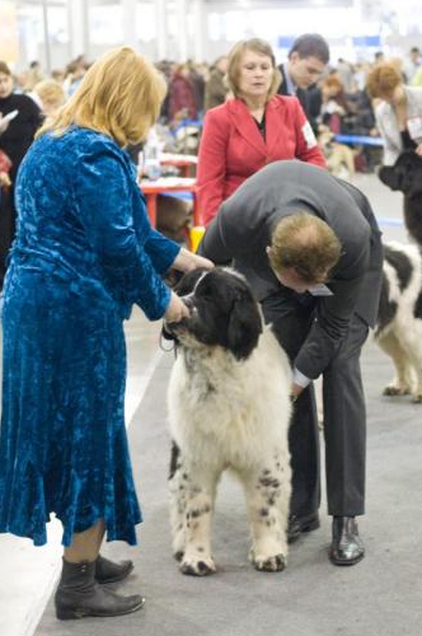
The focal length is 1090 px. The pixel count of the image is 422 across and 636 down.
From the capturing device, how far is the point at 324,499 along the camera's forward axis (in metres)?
4.23

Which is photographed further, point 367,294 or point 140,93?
point 367,294

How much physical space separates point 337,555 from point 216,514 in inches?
24.2

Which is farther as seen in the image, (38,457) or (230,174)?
(230,174)

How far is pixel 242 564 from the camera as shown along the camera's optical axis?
11.6ft

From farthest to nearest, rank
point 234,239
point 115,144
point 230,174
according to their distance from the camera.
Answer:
point 230,174 > point 234,239 > point 115,144

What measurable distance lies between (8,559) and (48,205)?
1.41m

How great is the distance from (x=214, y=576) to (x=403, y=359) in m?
2.39

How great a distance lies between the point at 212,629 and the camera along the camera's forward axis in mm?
3043

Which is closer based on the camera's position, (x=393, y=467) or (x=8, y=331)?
(x=8, y=331)

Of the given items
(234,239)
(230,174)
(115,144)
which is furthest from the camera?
(230,174)

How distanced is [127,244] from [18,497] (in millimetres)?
770

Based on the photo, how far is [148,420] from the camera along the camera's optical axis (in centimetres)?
522

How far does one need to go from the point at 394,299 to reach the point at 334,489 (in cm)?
195

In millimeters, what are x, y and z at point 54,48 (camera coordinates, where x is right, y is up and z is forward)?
(-4049, 6934, 28143)

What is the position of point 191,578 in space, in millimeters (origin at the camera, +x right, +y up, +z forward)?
(-62, -816, 3424)

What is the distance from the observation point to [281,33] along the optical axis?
47.2 metres

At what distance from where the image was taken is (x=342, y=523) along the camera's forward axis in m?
3.57

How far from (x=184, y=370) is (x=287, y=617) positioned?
0.78 metres

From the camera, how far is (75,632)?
3.06 meters

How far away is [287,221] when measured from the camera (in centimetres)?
290

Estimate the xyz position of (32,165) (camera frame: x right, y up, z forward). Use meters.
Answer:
(-0.46, 0.39, 2.80)

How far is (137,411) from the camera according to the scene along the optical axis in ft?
17.7
